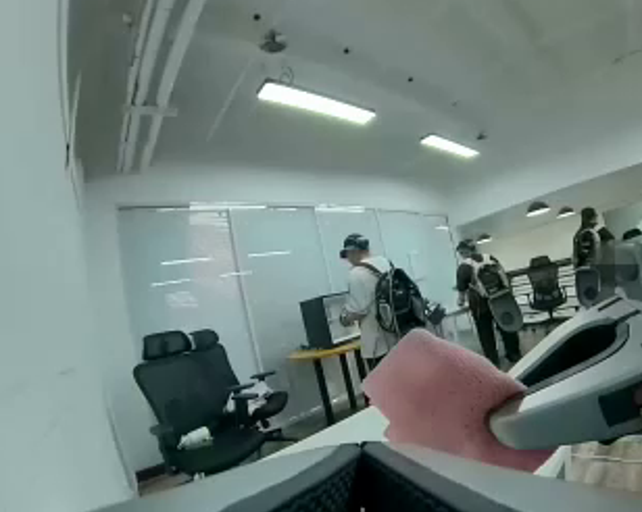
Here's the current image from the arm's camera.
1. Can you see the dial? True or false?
false
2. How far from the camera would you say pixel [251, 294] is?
3.26 metres
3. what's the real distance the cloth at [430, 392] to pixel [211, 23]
3.12 metres
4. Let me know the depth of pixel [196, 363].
2.26 metres
